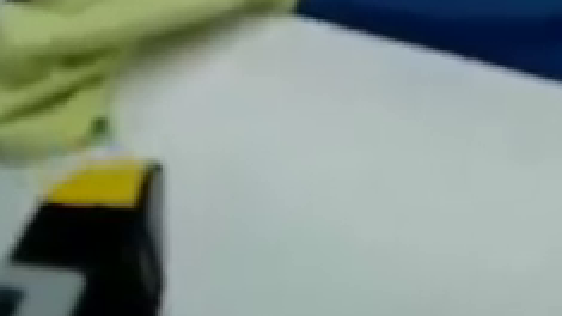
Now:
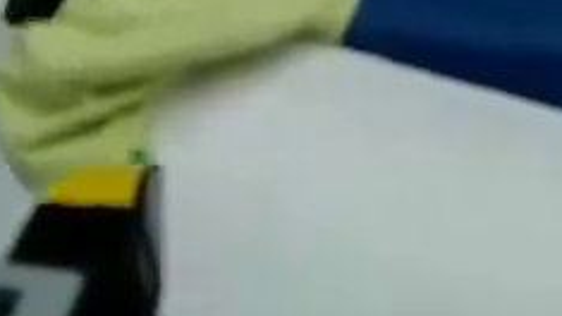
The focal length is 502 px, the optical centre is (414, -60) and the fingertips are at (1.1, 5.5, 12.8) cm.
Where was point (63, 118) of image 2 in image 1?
[28, 92]
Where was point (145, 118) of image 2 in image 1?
[107, 89]
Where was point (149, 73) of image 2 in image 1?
[111, 45]
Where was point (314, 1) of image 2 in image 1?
out of view
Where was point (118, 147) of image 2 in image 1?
[82, 117]
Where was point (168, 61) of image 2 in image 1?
[129, 33]
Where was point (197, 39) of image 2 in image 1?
[157, 13]
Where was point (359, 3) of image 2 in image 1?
out of view
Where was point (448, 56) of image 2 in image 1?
[402, 22]
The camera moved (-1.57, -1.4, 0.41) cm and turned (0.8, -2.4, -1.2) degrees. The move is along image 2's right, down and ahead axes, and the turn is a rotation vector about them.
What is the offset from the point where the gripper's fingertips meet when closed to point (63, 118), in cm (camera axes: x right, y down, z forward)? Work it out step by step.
Match in image 1: (28, 92)
Lens distortion: too large to triangulate
Estimated depth ~ 23.0 cm
Right of the camera ~ -20.8 cm
Down from the camera ~ 10.5 cm
Offset = (right, down, depth) - fingertips = (-20.8, 10.5, 23.0) - (1.1, 5.5, 12.8) = (-21.9, 5.0, 10.2) cm
Between the fingers? no
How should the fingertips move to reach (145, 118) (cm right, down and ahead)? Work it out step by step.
Match in image 1: (107, 89)
Lens distortion: too large to triangulate
Estimated depth ~ 24.9 cm
Right of the camera ~ -15.7 cm
Down from the camera ~ 10.4 cm
Offset = (right, down, depth) - fingertips = (-15.7, 10.4, 24.9) - (1.1, 5.5, 12.8) = (-16.8, 4.9, 12.1) cm
Between the fingers? no
